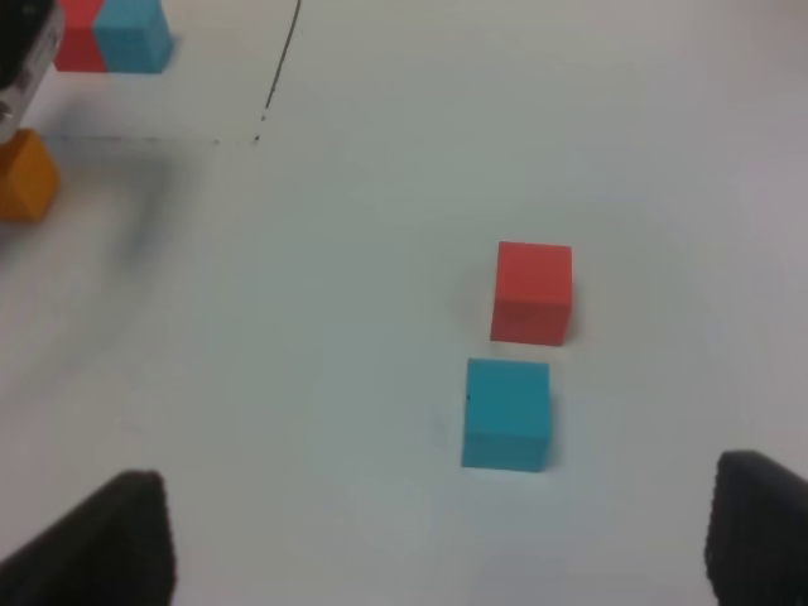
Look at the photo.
Which way should the end effector shift to line up with the red block, left or right?
A. left
B. right

B

Could you estimate how far the red block is from the camera?
A. 0.385 m
B. 0.183 m

A

